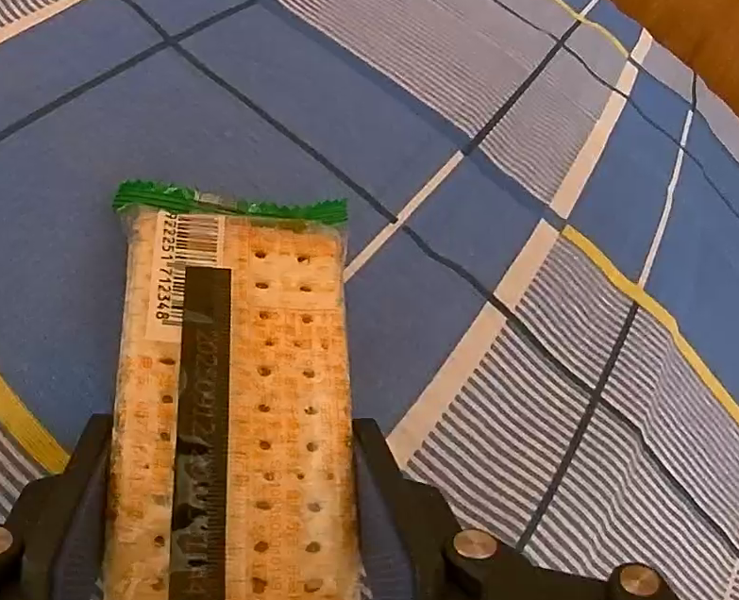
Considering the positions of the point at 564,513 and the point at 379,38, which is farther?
the point at 379,38

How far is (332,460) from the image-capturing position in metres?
0.10

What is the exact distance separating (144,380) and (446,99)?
0.490ft

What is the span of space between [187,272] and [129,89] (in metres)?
0.08

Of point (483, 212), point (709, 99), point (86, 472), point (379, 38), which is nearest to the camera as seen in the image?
point (86, 472)

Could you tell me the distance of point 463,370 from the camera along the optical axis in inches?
6.01

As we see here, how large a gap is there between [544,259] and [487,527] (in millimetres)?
86

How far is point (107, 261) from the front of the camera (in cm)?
12.8

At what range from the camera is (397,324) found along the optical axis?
0.15 metres

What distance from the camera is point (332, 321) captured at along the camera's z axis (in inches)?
4.64

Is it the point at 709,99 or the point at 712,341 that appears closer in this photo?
the point at 712,341

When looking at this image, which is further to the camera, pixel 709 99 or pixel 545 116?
pixel 709 99

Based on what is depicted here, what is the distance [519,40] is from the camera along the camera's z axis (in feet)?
0.78

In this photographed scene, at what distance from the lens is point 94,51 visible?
15.6 centimetres

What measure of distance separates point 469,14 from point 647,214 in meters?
0.11

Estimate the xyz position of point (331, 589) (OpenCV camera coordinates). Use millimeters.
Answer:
(-4, 50, 93)

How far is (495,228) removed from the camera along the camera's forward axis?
17.9 cm

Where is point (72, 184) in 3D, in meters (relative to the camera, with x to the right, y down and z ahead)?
(-0.076, -0.030, 0.133)

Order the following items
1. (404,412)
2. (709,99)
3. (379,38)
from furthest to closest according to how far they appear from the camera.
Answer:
(709,99), (379,38), (404,412)

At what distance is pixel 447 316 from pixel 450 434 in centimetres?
3.3

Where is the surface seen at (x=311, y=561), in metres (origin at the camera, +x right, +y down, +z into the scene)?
(-0.008, 0.045, 0.094)

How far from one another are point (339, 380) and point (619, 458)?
99 mm

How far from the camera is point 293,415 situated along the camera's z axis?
106 millimetres
